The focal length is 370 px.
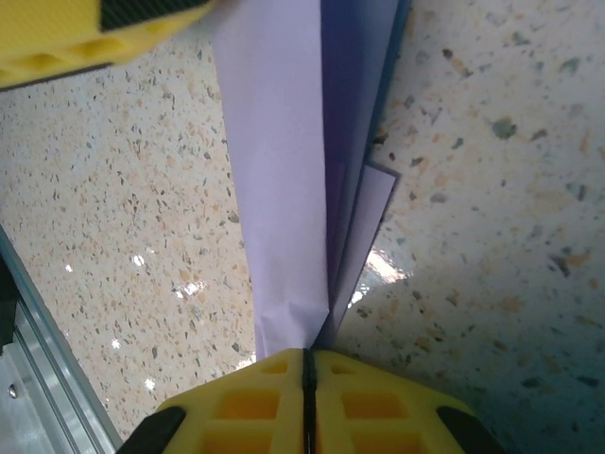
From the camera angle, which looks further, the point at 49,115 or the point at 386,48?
the point at 49,115

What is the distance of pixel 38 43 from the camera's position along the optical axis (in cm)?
6.2

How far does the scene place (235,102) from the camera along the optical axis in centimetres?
9.2

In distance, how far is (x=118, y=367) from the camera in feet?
0.537

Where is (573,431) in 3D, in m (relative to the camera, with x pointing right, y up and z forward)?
(0.046, -0.034, 0.062)

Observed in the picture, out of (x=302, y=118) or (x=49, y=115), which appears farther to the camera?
(x=49, y=115)

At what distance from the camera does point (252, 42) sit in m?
0.082

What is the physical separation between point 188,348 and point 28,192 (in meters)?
0.150

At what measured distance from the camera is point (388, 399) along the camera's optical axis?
2.71 inches

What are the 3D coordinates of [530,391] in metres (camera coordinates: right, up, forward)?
(0.041, -0.029, 0.066)

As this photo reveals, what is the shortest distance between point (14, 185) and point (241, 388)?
8.81 inches

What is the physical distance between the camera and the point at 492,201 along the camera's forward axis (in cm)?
6.6

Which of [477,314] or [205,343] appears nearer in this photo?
[477,314]

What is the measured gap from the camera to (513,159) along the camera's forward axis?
0.063 m

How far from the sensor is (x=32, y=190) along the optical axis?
201 mm

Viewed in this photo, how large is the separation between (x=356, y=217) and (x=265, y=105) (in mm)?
33

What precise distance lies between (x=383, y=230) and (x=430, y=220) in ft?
0.034

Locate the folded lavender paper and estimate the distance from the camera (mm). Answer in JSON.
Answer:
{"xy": [285, 161], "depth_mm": 85}
